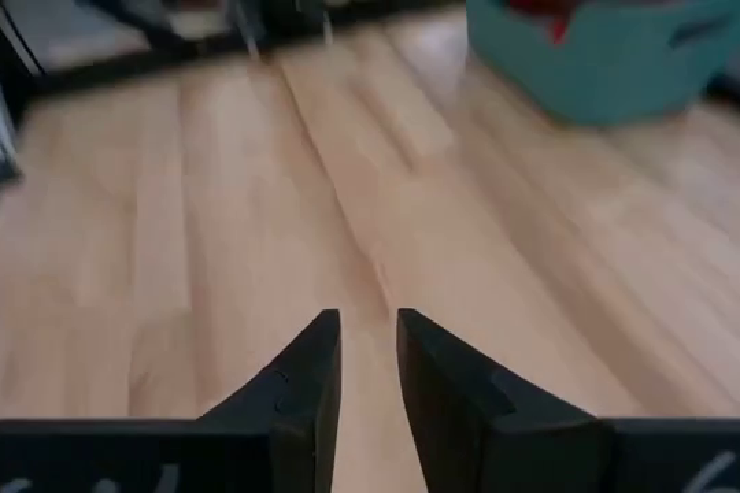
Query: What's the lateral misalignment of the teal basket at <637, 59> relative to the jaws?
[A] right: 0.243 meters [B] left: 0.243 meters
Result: A
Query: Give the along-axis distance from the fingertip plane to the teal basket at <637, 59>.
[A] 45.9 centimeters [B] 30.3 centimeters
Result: B
